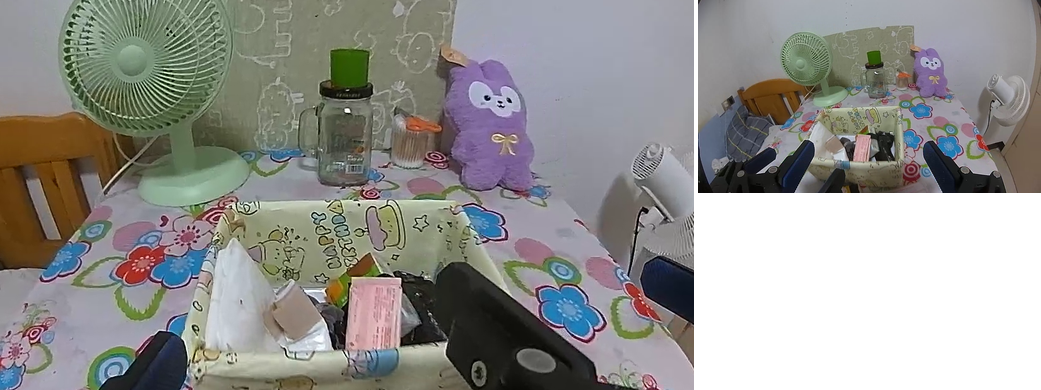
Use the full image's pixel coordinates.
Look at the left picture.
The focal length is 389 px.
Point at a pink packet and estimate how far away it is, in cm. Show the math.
Position in the image: (371, 314)
Edges: (348, 314), (401, 315)
Size in the image = √((401 − 348)² + (315 − 314)²) = 53 px
Actual size ≈ 3.8 cm
Distance = focal length × actual size / size in the image = 389 × 3.8 / 53 = 27.9 cm
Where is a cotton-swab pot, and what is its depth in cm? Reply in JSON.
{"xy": [412, 144], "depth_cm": 58.0}
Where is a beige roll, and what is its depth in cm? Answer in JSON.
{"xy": [293, 321], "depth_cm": 23.8}
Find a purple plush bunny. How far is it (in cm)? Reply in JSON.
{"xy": [491, 125], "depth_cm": 52.9}
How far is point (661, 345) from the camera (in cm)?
28.7
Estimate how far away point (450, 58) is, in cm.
56.7
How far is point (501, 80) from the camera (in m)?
0.56
